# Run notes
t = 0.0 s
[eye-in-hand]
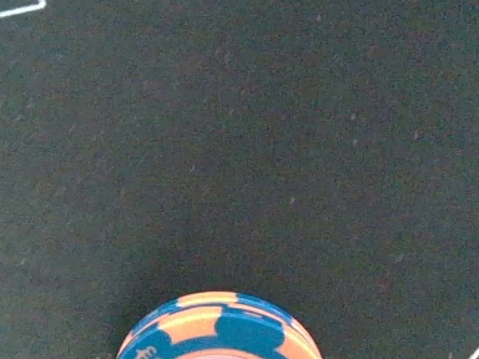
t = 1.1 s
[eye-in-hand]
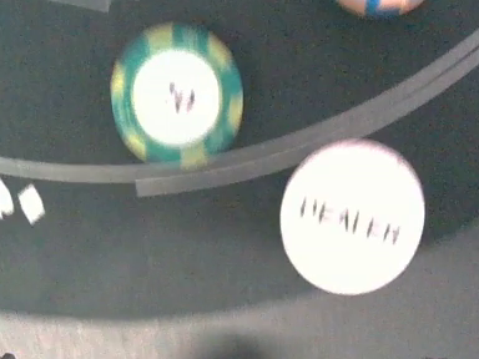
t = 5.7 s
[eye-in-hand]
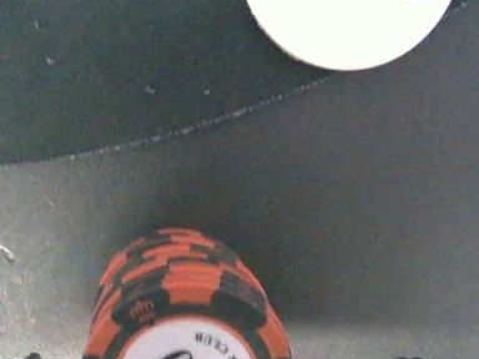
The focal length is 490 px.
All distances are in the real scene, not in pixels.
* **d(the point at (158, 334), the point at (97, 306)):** 0.022 metres.
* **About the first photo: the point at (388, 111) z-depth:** 0.097 metres.
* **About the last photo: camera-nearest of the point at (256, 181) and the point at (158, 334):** The point at (158, 334).
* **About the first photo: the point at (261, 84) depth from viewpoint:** 0.093 metres.
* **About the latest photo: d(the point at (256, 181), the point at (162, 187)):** 0.022 metres.
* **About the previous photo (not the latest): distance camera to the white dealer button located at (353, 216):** 0.163 metres.
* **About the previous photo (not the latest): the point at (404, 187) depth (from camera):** 0.165 metres.
